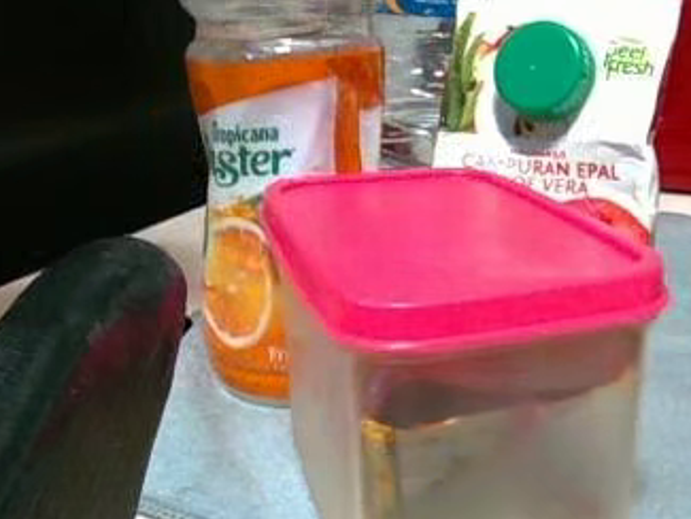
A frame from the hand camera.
**how far apart the pink-lidded container near (460, 398) and the point at (604, 22)
Roughly is fine.**
They're about 151 millimeters apart.

**Are the camera and the pink-lidded container near (460, 398) more than 300 millimeters apart? Write 1 for yes and 0 for no.**
0

**Camera-wise, the point at (334, 122) or the point at (362, 275), which is closer?**
The point at (362, 275) is closest.

